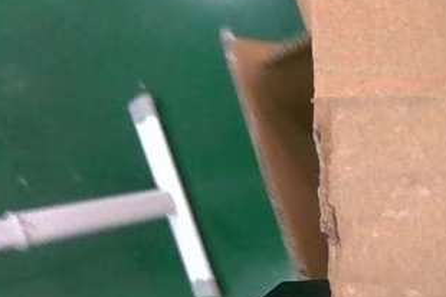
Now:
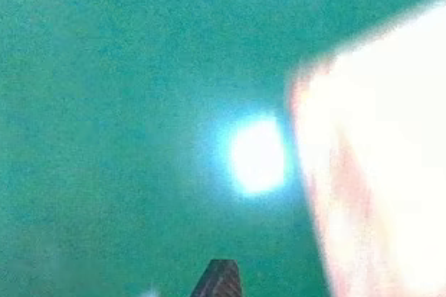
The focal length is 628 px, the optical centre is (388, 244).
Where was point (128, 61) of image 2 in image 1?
out of view
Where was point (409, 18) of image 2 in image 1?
out of view
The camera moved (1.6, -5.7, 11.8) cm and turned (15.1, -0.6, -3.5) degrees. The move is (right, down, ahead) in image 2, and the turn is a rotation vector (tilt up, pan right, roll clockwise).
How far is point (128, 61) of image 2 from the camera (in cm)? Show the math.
Match in image 1: out of view, so can't triangulate
Depth by eye ≈ 53.7 cm
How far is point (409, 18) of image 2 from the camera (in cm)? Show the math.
Match in image 1: out of view, so can't triangulate
Depth by eye ≈ 45.0 cm
